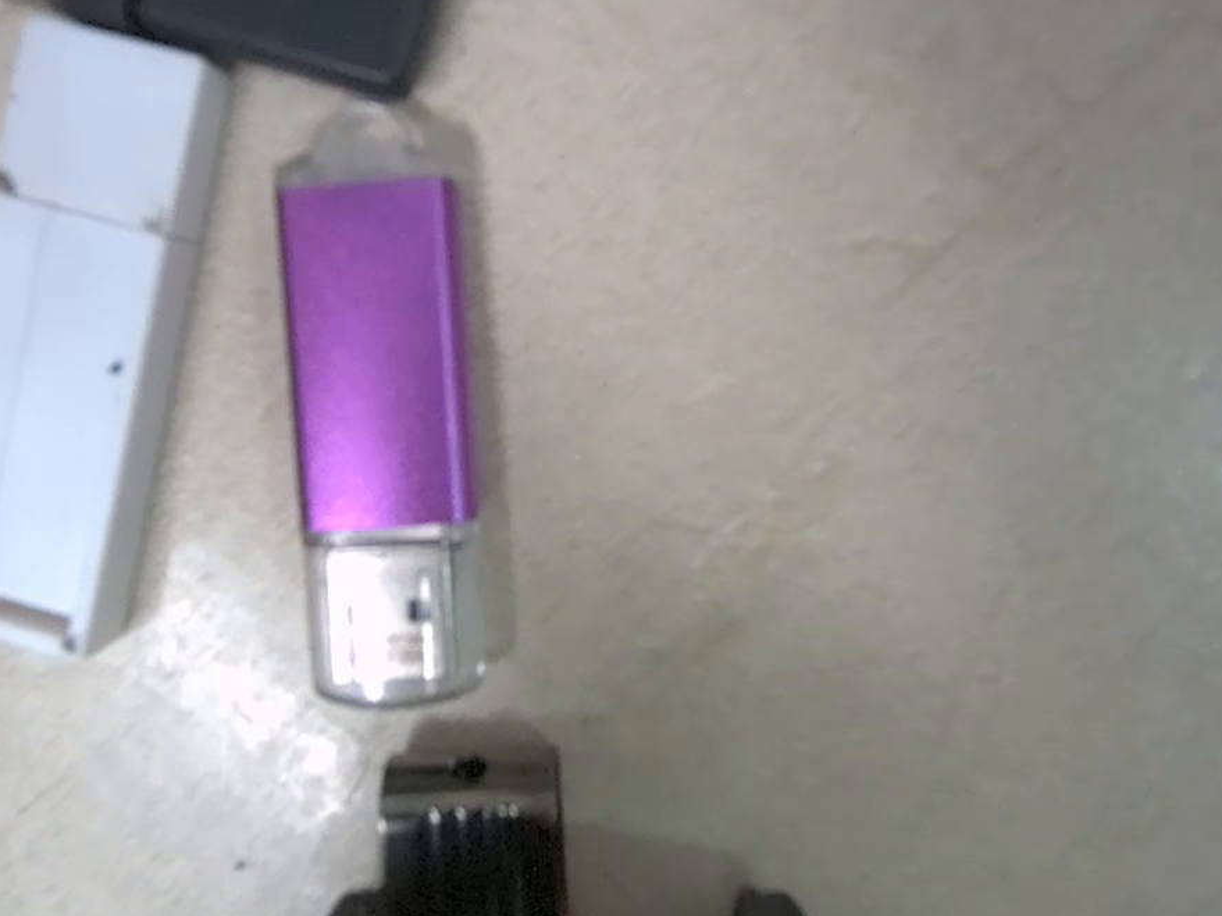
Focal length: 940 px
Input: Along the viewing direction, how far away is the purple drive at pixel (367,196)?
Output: 3.5 inches.
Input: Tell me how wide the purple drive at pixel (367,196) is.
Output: 0.7 inches.
